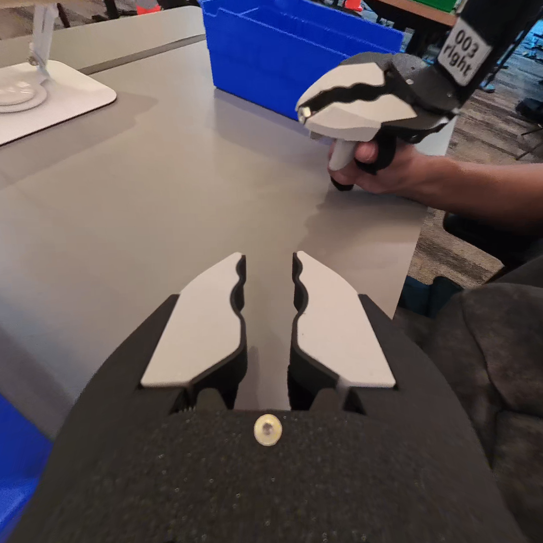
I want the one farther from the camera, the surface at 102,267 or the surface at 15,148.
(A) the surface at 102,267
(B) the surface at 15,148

B

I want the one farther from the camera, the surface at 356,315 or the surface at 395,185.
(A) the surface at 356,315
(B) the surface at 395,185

B

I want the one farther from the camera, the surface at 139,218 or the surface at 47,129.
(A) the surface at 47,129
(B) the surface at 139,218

A

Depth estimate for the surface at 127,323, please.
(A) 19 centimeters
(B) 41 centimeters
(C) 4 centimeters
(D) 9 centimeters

A

